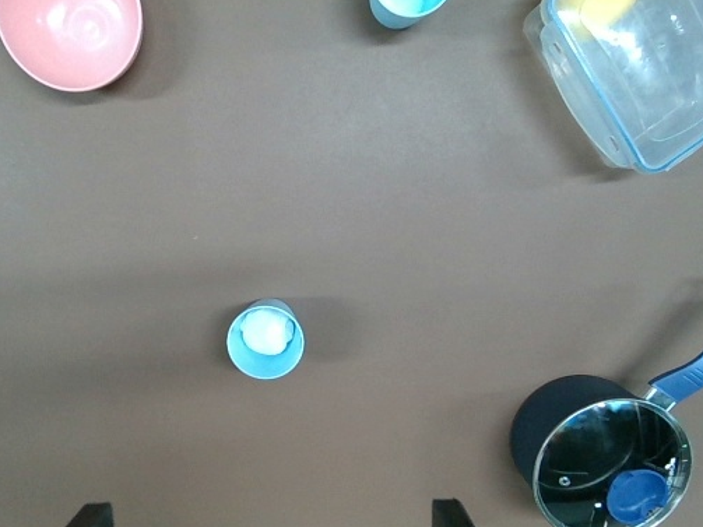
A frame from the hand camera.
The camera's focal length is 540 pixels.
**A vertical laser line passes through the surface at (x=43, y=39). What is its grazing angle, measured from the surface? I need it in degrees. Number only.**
58

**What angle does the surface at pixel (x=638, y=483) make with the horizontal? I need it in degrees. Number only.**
1

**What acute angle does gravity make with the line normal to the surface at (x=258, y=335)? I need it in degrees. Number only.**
10

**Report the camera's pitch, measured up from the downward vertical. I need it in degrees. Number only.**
10

